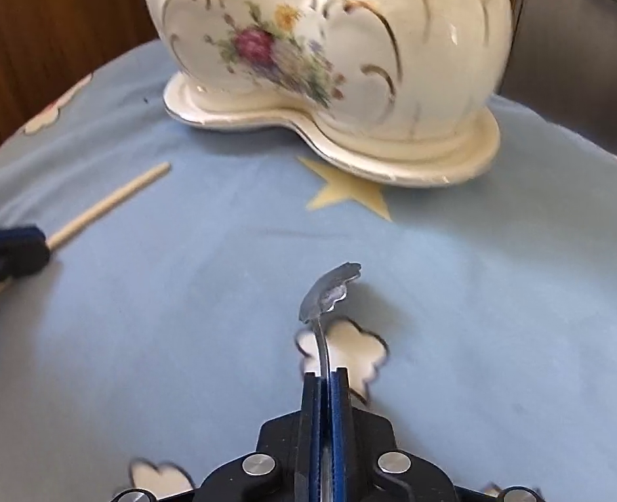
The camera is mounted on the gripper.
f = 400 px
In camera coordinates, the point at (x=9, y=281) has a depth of 16.0 cm.
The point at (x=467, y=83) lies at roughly 13.0 cm from the camera.
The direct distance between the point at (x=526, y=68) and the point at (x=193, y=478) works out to 41.0 cm.
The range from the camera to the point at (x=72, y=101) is 25.8 cm.
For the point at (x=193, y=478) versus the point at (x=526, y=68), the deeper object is the point at (x=526, y=68).
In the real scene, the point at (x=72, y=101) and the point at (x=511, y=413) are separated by 33.5 cm, point to point.
